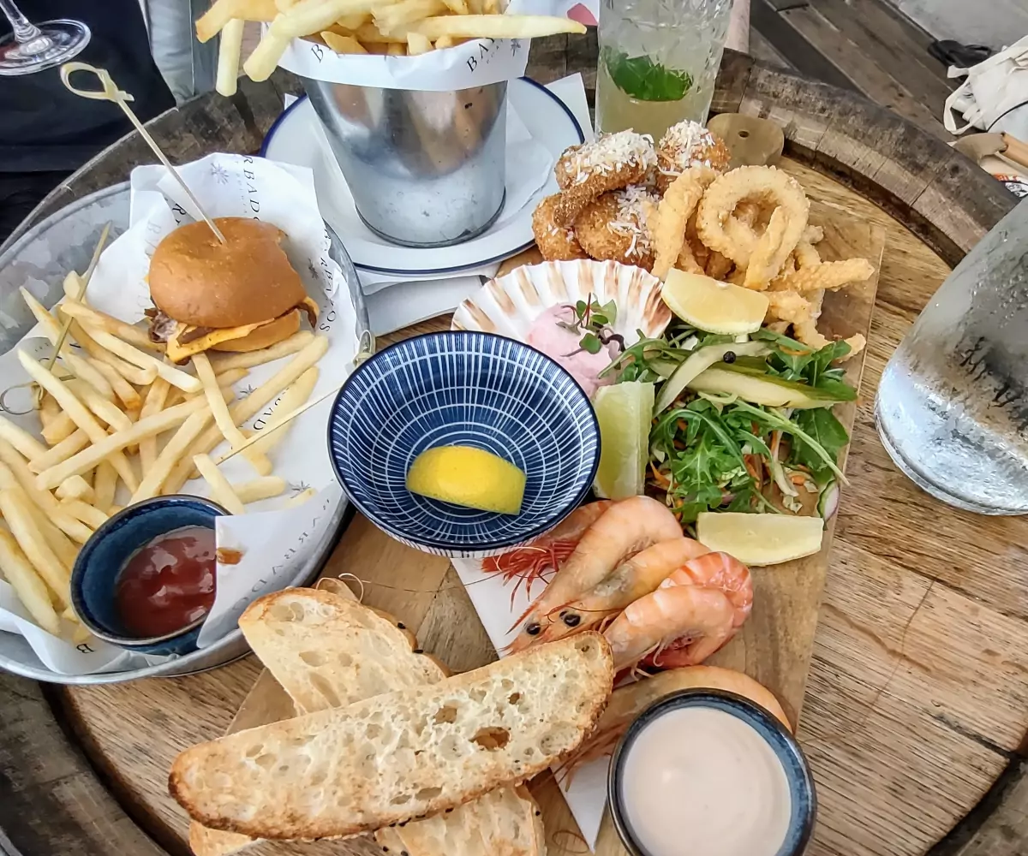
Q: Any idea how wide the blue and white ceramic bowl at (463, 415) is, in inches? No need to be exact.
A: Close to 5 inches.
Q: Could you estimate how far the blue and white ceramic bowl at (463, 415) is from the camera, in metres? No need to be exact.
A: Around 0.52 metres.
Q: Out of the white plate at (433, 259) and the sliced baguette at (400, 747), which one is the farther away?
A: The white plate is the farther one.
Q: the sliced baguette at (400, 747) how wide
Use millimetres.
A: I'd say 49 millimetres.
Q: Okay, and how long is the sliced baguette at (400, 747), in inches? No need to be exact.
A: I'd say 7 inches.
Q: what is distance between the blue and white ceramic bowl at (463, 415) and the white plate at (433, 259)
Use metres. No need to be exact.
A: Looks like 0.11 metres.
